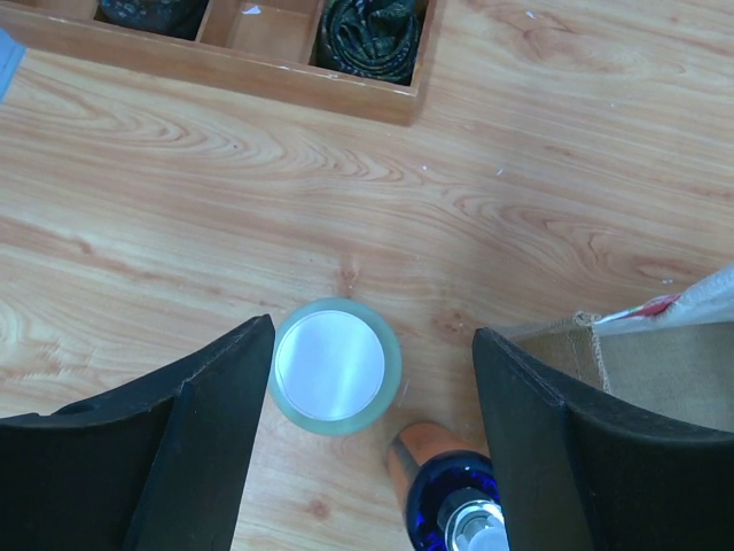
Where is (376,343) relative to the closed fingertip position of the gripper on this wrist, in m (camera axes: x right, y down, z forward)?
(0.002, 0.009, 0.045)

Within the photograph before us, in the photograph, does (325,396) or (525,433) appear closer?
(525,433)

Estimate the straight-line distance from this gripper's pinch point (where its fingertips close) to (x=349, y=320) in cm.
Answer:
4.5

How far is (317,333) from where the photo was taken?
0.192 metres

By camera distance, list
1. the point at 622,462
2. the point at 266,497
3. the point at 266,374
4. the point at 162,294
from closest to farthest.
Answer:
the point at 622,462 < the point at 266,374 < the point at 266,497 < the point at 162,294

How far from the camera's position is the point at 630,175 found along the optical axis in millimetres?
385

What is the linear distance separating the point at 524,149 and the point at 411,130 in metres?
0.100

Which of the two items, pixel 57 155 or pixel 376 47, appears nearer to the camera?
pixel 376 47

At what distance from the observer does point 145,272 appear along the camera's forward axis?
0.352 metres

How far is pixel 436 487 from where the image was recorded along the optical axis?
0.663 feet

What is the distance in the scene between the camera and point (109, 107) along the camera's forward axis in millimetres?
377

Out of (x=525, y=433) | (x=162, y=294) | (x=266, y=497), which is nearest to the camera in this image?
(x=525, y=433)

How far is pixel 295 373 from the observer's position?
0.189 meters

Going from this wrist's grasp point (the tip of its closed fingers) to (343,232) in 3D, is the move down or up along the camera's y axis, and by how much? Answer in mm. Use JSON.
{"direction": "up", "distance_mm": 57}

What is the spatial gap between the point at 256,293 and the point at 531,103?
28.9 centimetres

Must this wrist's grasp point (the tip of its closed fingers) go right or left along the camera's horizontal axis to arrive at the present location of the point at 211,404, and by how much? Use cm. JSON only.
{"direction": "left", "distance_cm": 3.4}

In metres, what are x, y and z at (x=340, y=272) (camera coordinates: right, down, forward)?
(-0.027, -0.006, 0.359)

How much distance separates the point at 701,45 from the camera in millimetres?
413

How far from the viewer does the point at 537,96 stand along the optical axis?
0.396m

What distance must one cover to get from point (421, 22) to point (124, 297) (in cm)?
32.1

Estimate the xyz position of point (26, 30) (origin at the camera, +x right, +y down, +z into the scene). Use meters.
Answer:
(-0.283, -0.203, 0.362)

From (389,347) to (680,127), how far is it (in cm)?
36.2

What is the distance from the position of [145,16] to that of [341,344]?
0.304 meters

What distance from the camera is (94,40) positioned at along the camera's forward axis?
354mm

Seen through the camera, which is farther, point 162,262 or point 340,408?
point 162,262

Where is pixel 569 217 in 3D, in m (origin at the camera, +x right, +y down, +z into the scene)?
(0.165, -0.052, 0.376)

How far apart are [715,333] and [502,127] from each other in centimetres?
24.4
